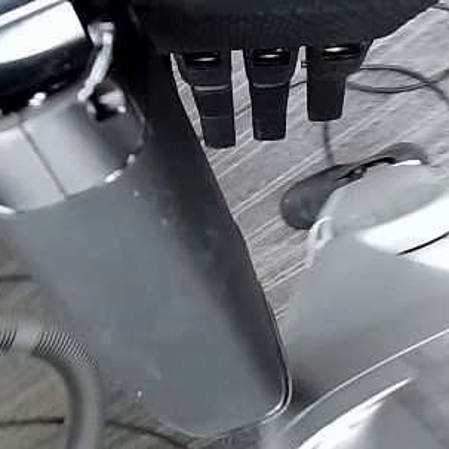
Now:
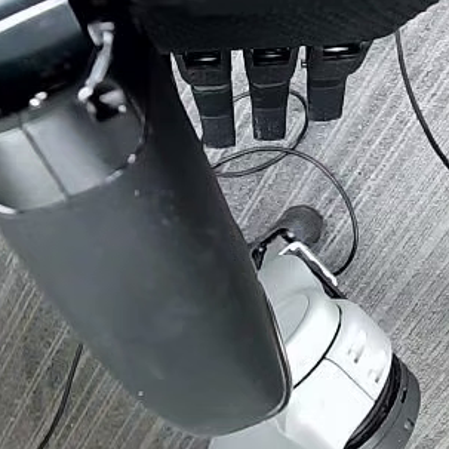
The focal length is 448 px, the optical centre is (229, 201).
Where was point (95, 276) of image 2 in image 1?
on the gripper
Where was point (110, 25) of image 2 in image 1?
on the gripper
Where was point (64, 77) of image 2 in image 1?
on the gripper
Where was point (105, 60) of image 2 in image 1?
on the gripper
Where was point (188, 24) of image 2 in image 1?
on the gripper
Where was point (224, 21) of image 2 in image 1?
on the gripper
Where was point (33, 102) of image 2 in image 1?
on the gripper
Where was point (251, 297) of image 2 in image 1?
on the gripper
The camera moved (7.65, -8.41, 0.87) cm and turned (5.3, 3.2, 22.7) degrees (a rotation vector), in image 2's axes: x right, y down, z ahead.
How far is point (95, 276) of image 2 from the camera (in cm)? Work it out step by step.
Match in image 1: it moves with the camera, so can't triangulate
Depth by eye: about 7.1 cm
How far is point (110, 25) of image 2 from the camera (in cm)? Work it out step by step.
Match in image 1: it moves with the camera, so can't triangulate
Depth by eye: about 6.2 cm
